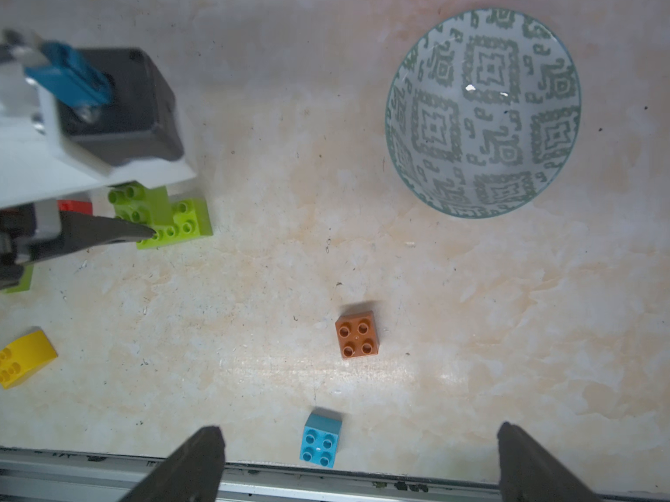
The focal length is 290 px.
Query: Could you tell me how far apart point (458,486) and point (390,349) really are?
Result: 13.4 centimeters
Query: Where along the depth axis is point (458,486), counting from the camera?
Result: 24.9 centimeters
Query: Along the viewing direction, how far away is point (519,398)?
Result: 23.0 centimeters
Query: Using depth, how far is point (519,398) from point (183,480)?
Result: 25.7 centimeters
